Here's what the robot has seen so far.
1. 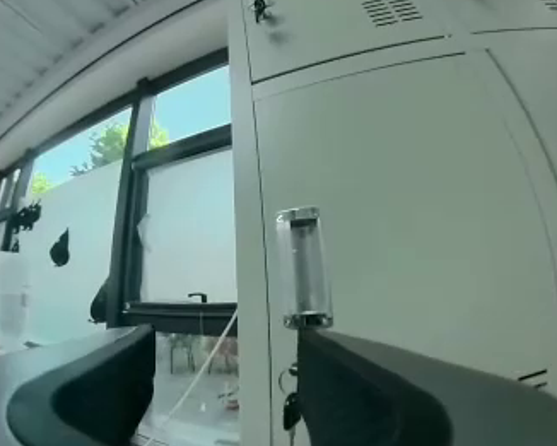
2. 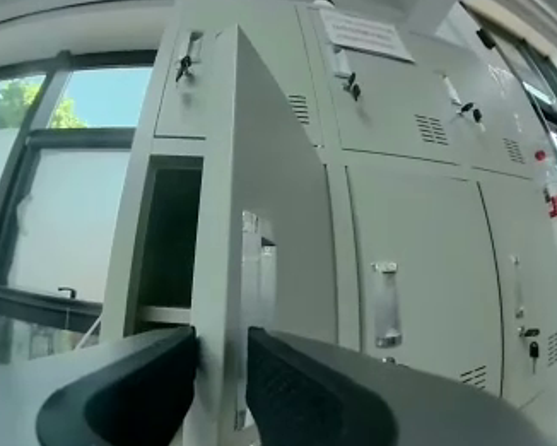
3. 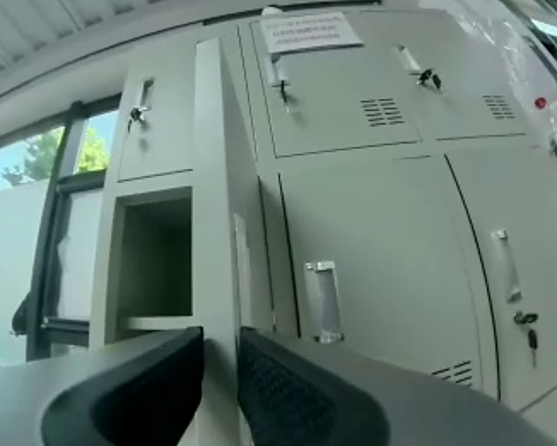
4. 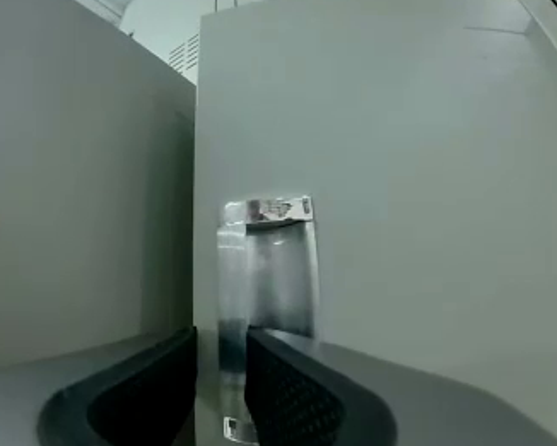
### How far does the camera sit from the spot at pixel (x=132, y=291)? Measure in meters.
approximately 0.135 m

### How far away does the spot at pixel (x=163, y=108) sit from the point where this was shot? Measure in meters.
approximately 0.175 m

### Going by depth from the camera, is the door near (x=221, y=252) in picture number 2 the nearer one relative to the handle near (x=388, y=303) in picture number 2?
yes

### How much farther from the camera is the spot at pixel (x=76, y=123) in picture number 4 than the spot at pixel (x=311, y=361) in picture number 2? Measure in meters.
0.024 m

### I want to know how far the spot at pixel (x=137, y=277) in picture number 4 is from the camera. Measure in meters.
approximately 0.140 m

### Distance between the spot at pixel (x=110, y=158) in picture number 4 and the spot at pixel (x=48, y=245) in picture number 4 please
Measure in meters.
approximately 0.064 m

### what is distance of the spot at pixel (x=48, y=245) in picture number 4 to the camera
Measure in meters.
approximately 0.093 m

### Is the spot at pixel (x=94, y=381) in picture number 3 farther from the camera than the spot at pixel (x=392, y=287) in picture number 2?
no

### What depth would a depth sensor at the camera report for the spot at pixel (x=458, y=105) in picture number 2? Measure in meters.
approximately 0.522 m

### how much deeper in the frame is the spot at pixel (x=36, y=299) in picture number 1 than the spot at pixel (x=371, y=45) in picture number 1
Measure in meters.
approximately 1.064 m

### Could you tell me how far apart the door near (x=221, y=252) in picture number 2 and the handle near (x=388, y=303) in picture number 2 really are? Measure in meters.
approximately 0.304 m

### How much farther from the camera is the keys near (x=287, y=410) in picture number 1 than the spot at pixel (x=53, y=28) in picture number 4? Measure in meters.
0.091 m

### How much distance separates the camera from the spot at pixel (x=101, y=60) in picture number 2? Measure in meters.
approximately 1.200 m

